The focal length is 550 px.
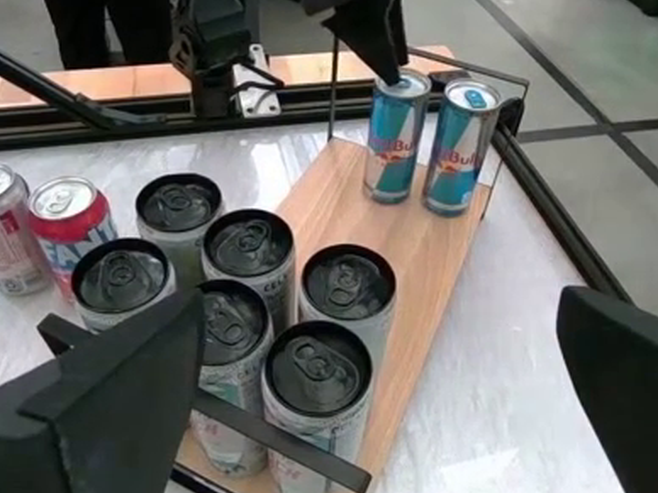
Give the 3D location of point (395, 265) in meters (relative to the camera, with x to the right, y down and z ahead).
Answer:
(0.065, 0.018, 0.532)

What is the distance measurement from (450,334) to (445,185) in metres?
0.147

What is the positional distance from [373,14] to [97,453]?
0.388m

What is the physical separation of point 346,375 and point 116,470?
0.203 metres

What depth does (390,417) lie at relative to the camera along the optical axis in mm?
423

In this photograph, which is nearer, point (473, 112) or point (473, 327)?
point (473, 112)

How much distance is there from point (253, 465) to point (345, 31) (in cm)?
32.2

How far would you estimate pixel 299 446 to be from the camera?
0.877ft

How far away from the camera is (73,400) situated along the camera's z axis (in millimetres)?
66

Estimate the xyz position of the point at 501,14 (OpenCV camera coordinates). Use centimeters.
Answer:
(96.5, -130.2, 301.3)

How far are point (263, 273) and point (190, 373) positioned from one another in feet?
0.697

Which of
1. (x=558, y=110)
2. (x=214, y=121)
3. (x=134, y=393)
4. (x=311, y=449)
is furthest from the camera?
(x=558, y=110)

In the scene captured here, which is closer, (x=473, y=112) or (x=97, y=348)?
(x=97, y=348)

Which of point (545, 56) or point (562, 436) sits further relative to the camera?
point (545, 56)

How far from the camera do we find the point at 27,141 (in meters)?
0.681

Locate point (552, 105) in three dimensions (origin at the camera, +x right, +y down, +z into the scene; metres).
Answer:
(0.988, -0.624, 2.397)

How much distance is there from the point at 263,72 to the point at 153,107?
0.515 ft

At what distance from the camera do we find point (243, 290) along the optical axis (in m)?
0.299

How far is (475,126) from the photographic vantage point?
0.498 m

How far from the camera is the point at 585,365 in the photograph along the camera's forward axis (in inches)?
3.76

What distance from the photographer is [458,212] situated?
57.2 cm

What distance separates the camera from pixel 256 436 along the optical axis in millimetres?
271

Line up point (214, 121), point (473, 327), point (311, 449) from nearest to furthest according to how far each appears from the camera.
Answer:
point (311, 449) → point (473, 327) → point (214, 121)
